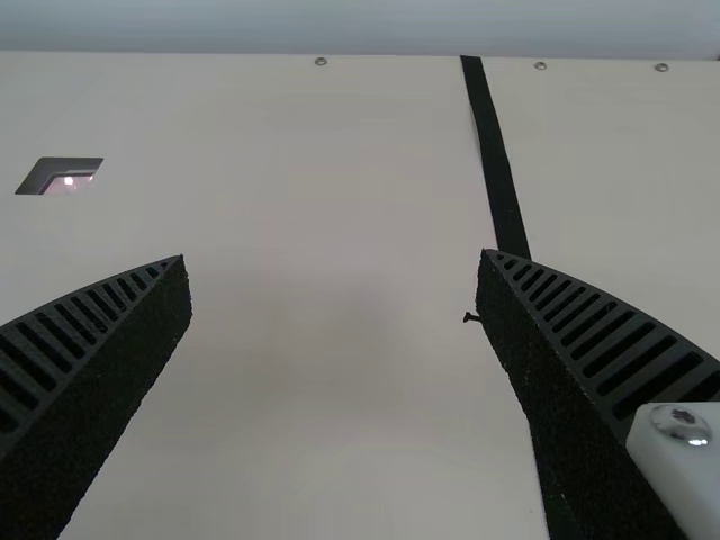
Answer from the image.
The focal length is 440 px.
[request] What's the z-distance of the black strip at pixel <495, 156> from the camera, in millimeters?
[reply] Roughly 414mm.
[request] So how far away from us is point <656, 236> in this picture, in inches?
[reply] Roughly 14.0in.
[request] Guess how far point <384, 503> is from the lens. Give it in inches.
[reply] Roughly 9.5in.
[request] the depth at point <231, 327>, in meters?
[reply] Roughly 0.308m.
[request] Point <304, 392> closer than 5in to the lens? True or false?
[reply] False.
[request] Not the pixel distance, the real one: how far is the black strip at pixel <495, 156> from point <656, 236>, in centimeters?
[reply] Roughly 15.1cm.
